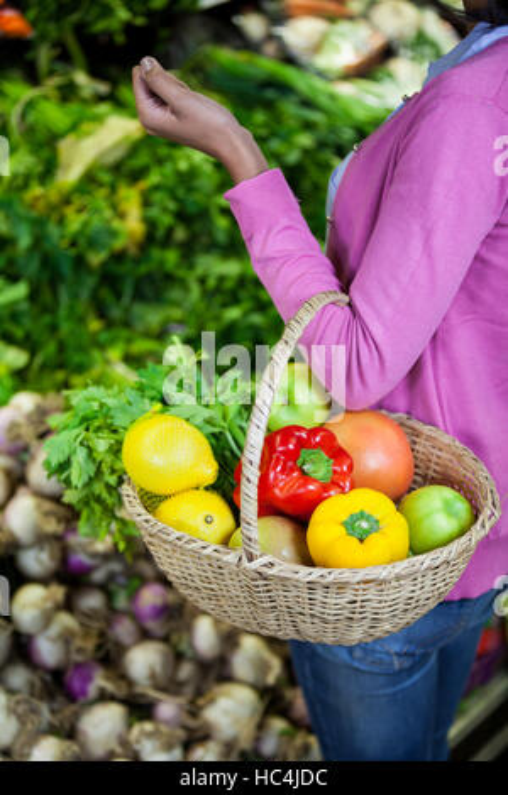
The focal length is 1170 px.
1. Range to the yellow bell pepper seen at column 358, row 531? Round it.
Looks like 97 cm.
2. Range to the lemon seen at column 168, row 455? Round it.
Looks like 104 cm.
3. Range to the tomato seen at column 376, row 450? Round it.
Looks like 107 cm.
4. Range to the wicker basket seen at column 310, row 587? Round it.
Looks like 95 cm.
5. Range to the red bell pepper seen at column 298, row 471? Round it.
Looks like 103 cm.
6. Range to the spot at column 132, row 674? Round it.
Looks like 149 cm.
